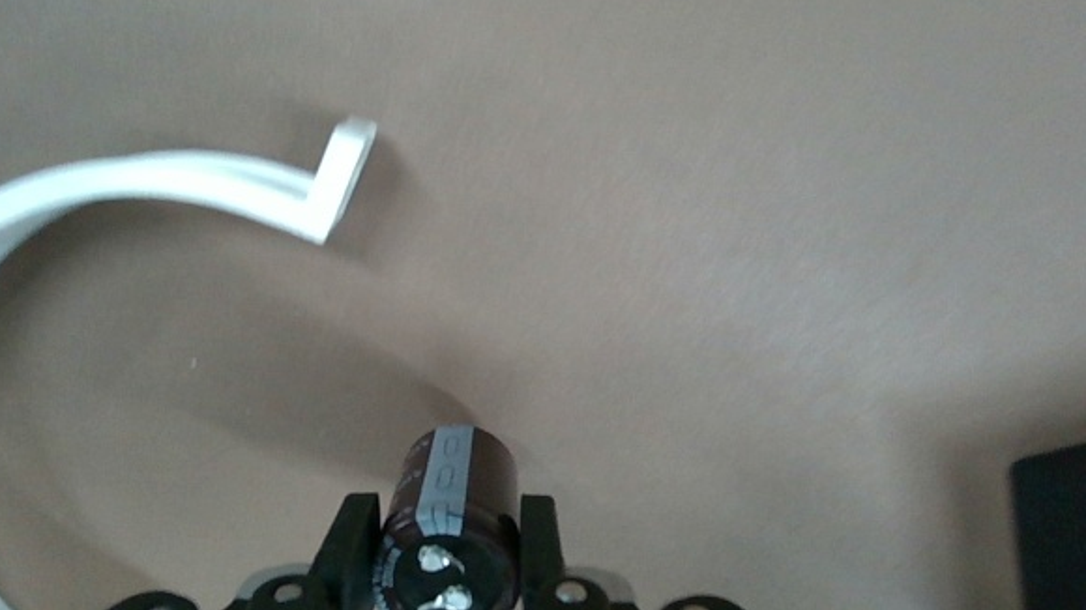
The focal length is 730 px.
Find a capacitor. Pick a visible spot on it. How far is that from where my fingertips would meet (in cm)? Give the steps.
Where the fingertips would meet: at (447, 564), depth: about 16.4 cm
Capacitor: at (446, 567), depth: about 13.8 cm
Ahead = object depth - fingertip depth = 13.8 - 16.4 = -2.6 cm
Right of the fingertips: about 0.2 cm
Down from the fingertips: about -0.9 cm
Total distance = sqrt(ahead^2 + right^2 + down^2) = sqrt((-2.6)^2 + 0.2^2 + (-0.9)^2) = 2.8 cm
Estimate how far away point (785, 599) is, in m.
0.201
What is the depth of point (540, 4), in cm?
17.1
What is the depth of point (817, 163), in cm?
17.9
